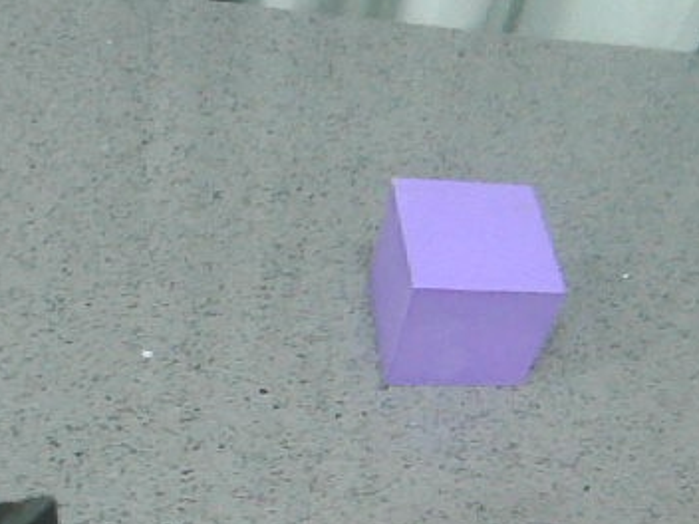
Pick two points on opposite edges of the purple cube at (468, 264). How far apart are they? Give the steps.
True size ≈ 8.2 cm
Edge pixels: (468, 183), (468, 384)
Apparent size = 384 - 183 = 201 px
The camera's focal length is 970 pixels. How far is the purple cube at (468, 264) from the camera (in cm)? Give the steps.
Depth = focal length × true size / apparent size = 970 × 8.2 / 201 = 39.6 cm
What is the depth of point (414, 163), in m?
0.496
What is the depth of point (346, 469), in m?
0.371
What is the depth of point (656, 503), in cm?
38.6
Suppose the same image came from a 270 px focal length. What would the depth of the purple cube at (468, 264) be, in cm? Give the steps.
Depth = focal length × true size / apparent size = 270 × 8.2 / 201 = 11.0 cm
